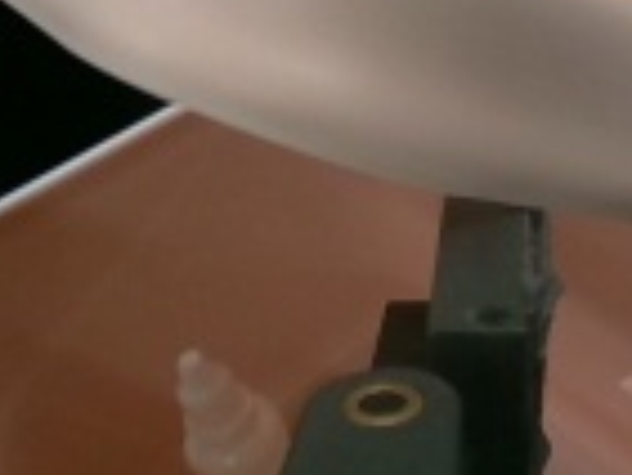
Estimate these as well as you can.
Camera-wise, the spot at x=302, y=221 or the spot at x=289, y=100, which is closer?
(a) the spot at x=289, y=100
(b) the spot at x=302, y=221
Answer:
(a) the spot at x=289, y=100
Camera-wise, the spot at x=194, y=11 or the spot at x=401, y=414, which is closer?
(a) the spot at x=401, y=414
(b) the spot at x=194, y=11
Answer:
(a) the spot at x=401, y=414
Camera-wise, the spot at x=127, y=445 or the spot at x=248, y=82, which is closer?
(a) the spot at x=248, y=82
(b) the spot at x=127, y=445
Answer:
(a) the spot at x=248, y=82
depth from camera for the spot at x=369, y=42
(a) 0.9 cm
(b) 4.2 cm
(c) 2.0 cm
(d) 8.9 cm
Answer:
(d) 8.9 cm
How far from the spot at x=369, y=42 is the spot at x=127, y=445?
(a) 16.1 cm
(b) 89.1 cm
(c) 28.4 cm
(d) 50.3 cm
Answer:
(c) 28.4 cm
